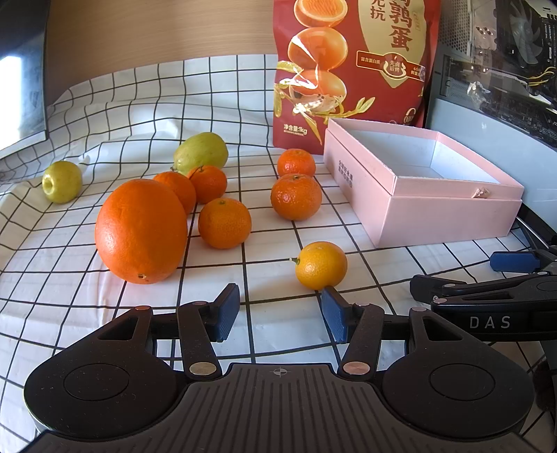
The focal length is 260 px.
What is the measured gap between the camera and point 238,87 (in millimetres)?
403

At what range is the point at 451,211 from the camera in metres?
0.20

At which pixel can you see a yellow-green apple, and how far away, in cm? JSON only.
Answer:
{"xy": [62, 181], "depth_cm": 25.2}

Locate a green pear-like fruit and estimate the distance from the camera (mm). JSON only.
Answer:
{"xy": [201, 152], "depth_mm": 283}

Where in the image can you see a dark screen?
[21, 70]

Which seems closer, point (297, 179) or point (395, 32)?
point (297, 179)

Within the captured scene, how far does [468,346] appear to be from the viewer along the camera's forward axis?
0.195 feet

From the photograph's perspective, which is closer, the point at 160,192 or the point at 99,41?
the point at 160,192

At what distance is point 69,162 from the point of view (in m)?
0.27

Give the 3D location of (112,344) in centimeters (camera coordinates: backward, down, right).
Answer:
(-6.2, 3.4, -5.1)

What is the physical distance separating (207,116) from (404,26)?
0.34 meters

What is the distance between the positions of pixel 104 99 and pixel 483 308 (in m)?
0.57

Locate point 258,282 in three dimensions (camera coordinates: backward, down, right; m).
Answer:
(-0.183, 0.037, -0.014)

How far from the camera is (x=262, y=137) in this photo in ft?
1.35

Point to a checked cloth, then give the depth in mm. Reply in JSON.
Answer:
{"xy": [272, 244], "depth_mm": 217}

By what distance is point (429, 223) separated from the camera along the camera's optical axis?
0.20 metres

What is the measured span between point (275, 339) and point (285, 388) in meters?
0.10

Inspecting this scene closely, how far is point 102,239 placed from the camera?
0.14 metres

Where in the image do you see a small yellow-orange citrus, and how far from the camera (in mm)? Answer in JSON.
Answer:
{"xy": [321, 266], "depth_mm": 162}

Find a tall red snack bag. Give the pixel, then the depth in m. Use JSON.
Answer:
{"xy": [352, 70], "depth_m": 0.311}

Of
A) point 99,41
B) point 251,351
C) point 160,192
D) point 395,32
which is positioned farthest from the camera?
point 99,41

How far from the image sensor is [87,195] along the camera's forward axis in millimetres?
293

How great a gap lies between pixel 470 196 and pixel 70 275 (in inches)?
14.45
